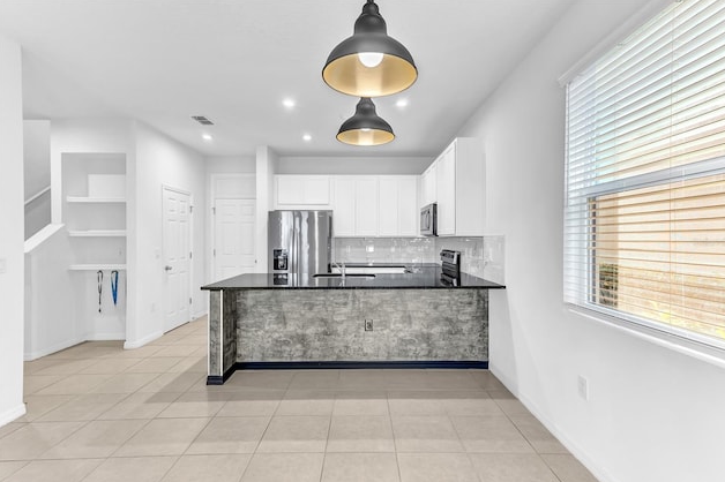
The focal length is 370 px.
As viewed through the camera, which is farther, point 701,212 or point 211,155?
point 211,155

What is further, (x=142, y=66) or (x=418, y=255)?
(x=418, y=255)

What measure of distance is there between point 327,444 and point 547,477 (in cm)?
124

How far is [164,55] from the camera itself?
2790 mm

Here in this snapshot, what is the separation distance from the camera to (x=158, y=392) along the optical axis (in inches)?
120

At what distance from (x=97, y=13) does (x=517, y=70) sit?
2.94 m

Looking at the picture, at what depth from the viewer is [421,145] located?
533 cm

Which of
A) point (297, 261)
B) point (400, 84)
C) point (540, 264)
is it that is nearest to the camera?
point (400, 84)

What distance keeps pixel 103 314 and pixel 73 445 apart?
2.92 m

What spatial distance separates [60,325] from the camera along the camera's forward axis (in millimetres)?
4285

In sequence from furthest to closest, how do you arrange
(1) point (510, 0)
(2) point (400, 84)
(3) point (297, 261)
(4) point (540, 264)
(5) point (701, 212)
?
(3) point (297, 261)
(4) point (540, 264)
(1) point (510, 0)
(2) point (400, 84)
(5) point (701, 212)

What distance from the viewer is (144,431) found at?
2.42 metres

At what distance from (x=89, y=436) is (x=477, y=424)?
8.33ft

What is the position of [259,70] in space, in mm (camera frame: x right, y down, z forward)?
(-845, -1393, 3022)

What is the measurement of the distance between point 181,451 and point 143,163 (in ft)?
11.4

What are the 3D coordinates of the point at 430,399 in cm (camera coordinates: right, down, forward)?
(54, 126, 291)

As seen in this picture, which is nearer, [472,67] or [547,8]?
[547,8]

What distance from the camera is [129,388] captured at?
10.4 feet

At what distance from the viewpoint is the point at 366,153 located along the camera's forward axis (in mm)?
5860

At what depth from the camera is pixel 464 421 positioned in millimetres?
2544

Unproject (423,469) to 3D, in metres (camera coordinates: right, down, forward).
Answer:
(0.33, 1.25, 2.00)

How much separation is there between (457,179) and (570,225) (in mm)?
1599

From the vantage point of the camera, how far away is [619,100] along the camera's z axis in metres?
1.76
